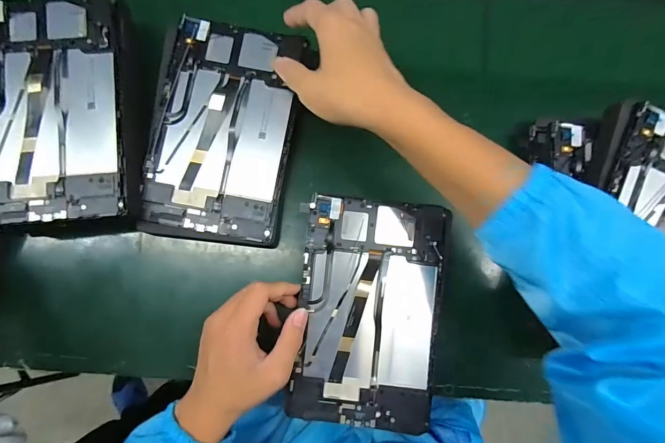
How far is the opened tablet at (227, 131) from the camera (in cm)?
38.2
